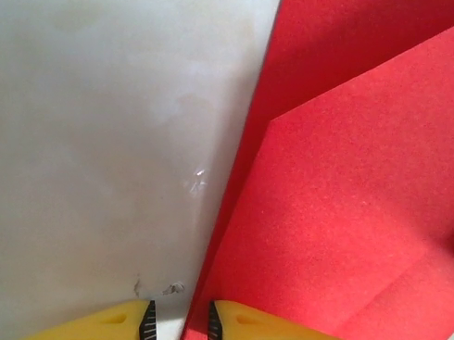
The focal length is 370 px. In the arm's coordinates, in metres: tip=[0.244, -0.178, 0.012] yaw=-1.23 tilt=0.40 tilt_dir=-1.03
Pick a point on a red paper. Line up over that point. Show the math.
Red paper: pixel (350, 241)
Going straight down, the gripper lands at: (178, 311)
Gap right in the picture ≈ 0.050 m
Gap up in the picture ≈ 0.014 m
Picture right, in the arm's axes = (cos(yaw), sin(yaw)) = (cos(-1.23), sin(-1.23)) = (0.334, -0.942)
Picture up, in the arm's axes = (-sin(yaw), cos(yaw)) = (0.942, 0.334)
Move = gap right × picture right + gap up × picture up = 0.050 × (0.334, -0.942) + 0.014 × (0.942, 0.334) = (0.030, -0.042) m
Target = tip + move = (0.244, -0.178) + (0.030, -0.042) = (0.274, -0.220) m
Length of the move = √(0.030² + (-0.042)²) = 0.052 m
Lined up to begin with (within 0.02 m)? 0.052 ≥ 0.02, so no
